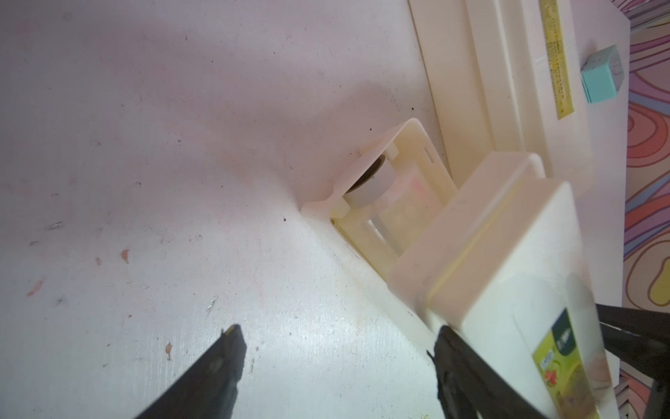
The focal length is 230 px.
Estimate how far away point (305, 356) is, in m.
0.189
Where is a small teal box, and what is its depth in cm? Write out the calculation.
Location: (603, 68)
Endpoints: (596, 52), (609, 99)
Span in the image = √((609 - 596)² + (99 - 52)²) = 49 px
Real span ≈ 7.6 cm
Distance from the camera = focal length · real span / span in the image = 230 · 7.6 / 49 = 35.7 cm
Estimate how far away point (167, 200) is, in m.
0.148
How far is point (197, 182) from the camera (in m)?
0.155
